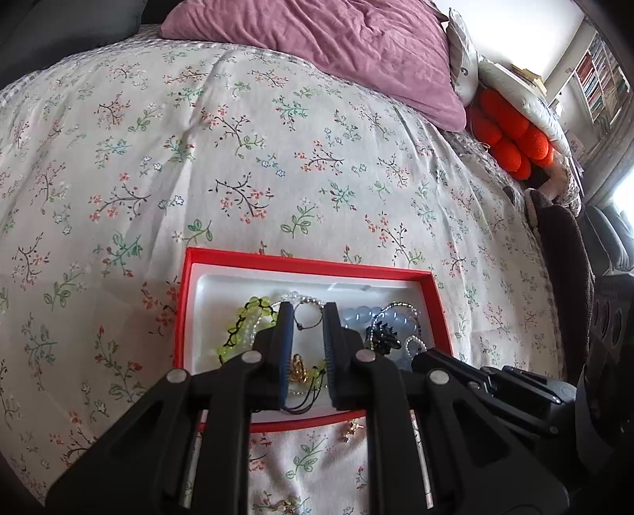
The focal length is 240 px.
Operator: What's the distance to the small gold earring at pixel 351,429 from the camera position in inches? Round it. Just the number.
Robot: 6
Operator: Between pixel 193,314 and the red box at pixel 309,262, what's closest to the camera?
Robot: pixel 193,314
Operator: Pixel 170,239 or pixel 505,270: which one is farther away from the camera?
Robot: pixel 505,270
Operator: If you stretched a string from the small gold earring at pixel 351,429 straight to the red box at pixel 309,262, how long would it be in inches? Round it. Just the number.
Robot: 5
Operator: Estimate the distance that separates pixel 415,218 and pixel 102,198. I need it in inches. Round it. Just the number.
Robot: 13
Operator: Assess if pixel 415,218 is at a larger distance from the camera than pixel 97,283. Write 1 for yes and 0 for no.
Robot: 1
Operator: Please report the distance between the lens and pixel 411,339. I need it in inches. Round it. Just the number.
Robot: 6
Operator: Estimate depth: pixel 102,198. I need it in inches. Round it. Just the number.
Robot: 6
